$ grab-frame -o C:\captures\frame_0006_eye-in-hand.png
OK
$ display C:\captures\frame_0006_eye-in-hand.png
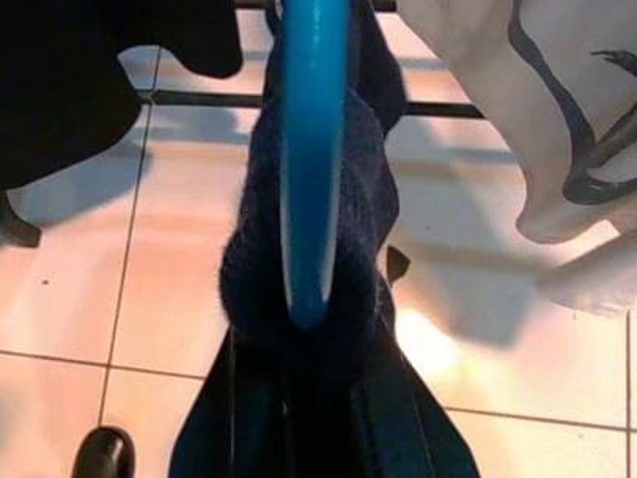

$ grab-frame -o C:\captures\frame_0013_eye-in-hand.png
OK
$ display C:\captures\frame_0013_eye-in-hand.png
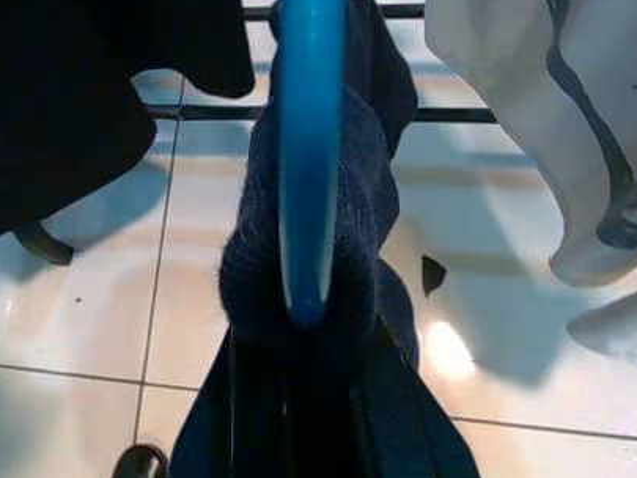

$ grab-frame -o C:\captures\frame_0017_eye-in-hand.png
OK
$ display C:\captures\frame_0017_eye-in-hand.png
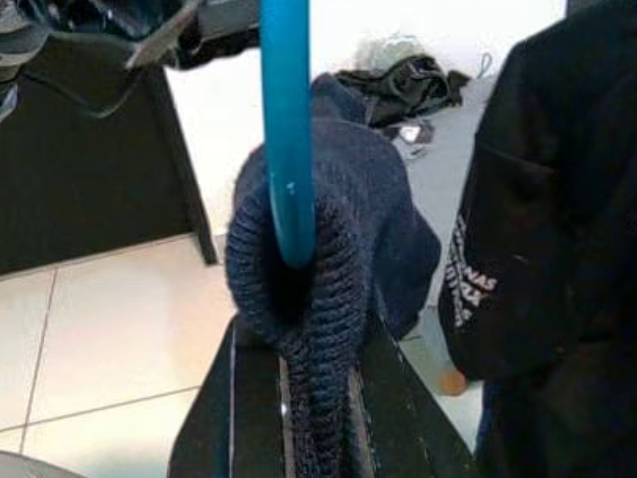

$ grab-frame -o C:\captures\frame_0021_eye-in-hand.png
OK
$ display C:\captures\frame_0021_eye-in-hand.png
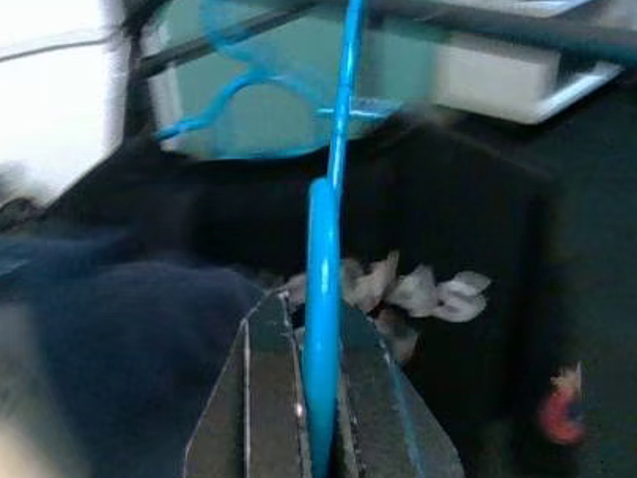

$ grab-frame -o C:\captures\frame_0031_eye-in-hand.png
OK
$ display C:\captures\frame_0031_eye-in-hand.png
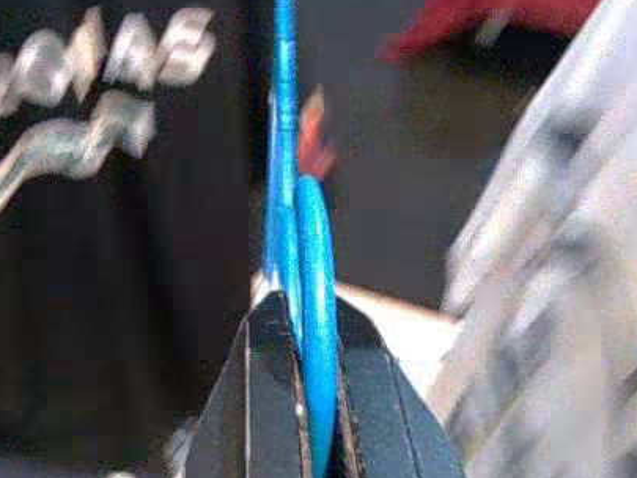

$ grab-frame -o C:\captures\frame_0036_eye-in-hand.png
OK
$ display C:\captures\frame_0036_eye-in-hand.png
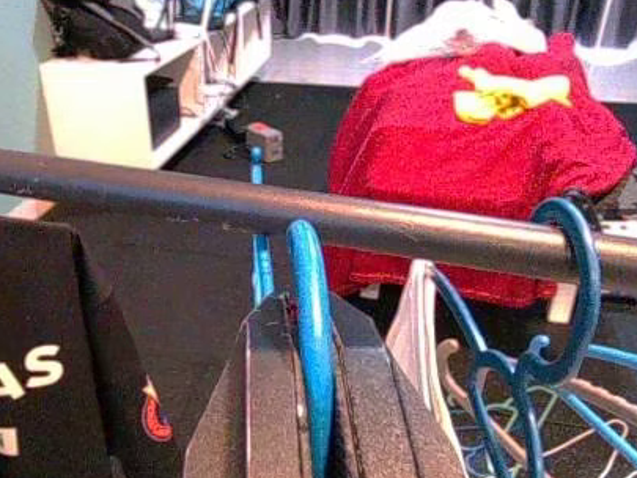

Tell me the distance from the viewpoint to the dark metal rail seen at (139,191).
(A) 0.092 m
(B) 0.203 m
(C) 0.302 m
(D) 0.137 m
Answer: (B) 0.203 m
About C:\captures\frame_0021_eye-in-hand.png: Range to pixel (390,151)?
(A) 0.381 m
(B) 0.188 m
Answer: (A) 0.381 m
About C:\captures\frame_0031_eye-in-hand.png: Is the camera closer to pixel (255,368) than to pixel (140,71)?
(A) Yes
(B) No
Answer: (A) Yes
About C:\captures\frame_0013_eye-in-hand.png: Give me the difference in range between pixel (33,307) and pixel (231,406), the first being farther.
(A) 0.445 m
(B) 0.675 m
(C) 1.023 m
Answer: (B) 0.675 m
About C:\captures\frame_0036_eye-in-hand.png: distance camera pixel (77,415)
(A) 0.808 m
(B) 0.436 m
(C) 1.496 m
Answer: (B) 0.436 m
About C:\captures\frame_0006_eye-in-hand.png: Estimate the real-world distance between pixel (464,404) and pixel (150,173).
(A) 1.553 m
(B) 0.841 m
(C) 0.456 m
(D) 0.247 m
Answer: (C) 0.456 m
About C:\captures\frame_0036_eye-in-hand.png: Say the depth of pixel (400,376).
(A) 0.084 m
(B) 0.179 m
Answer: (A) 0.084 m
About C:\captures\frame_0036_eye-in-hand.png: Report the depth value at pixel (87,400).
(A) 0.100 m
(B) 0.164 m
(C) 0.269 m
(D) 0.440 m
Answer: (D) 0.440 m
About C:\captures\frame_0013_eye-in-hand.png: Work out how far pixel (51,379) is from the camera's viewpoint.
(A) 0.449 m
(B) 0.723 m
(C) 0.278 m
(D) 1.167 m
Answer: (B) 0.723 m
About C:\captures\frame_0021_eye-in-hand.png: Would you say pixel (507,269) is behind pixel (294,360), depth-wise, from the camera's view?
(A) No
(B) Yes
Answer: (B) Yes
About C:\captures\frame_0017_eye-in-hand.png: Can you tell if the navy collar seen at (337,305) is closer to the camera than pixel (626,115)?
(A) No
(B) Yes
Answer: (B) Yes
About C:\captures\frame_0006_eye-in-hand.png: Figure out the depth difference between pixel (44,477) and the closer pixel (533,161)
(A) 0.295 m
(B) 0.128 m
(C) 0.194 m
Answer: (C) 0.194 m
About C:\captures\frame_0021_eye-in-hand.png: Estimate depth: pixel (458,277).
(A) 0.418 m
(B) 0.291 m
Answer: (A) 0.418 m
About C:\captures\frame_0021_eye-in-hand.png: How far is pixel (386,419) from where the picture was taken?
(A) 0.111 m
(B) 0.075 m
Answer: (B) 0.075 m
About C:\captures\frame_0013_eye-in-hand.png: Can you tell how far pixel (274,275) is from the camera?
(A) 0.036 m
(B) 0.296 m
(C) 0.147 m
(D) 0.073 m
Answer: (D) 0.073 m
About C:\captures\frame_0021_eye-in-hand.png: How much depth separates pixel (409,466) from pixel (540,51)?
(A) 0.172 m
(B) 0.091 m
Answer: (A) 0.172 m
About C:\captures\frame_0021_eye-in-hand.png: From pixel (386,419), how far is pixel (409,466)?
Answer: 0.007 m
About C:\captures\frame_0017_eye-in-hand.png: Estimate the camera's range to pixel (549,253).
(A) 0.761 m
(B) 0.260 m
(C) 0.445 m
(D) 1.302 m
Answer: (C) 0.445 m
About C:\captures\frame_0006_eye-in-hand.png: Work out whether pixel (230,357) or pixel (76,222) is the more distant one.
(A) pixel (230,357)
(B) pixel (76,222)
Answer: (B) pixel (76,222)
